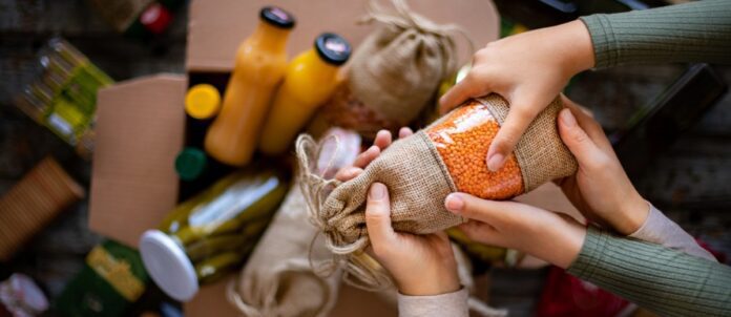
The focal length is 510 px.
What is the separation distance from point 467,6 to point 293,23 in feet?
0.87

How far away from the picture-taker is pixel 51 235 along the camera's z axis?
1062mm

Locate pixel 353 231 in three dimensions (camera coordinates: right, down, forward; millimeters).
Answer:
(-11, 67, 469)

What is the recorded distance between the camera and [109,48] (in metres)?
1.04

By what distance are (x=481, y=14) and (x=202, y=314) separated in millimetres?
595

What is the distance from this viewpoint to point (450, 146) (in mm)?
428

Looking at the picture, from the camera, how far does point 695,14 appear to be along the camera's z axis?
1.52 feet

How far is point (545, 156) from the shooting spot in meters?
0.45

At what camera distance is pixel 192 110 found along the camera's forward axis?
2.26 feet

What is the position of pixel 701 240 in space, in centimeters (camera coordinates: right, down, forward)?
(62, 15, 95)

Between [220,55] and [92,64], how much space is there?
0.42 metres

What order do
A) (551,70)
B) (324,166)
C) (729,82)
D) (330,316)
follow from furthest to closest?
(729,82), (330,316), (324,166), (551,70)

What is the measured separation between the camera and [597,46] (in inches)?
17.7

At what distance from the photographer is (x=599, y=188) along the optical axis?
18.7 inches

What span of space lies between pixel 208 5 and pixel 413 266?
0.50 meters

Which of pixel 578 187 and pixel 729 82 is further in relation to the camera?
pixel 729 82

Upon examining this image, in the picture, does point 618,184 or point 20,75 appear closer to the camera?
point 618,184

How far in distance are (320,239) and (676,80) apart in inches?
26.4

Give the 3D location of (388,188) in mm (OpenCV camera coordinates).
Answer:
(20, 26, 453)

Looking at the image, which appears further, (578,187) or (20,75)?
(20,75)

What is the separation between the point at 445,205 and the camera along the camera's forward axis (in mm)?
433

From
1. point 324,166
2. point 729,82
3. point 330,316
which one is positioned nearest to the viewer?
point 324,166

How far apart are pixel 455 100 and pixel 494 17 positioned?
0.30m
